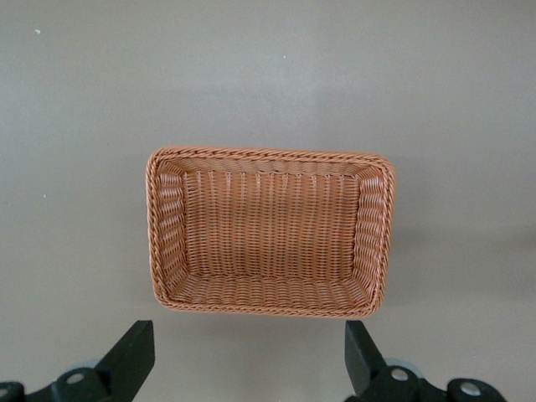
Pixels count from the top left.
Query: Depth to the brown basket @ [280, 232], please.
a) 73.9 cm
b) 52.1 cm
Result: b) 52.1 cm
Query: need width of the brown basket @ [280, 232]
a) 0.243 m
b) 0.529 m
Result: a) 0.243 m
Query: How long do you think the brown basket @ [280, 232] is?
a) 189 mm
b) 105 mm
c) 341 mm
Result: c) 341 mm
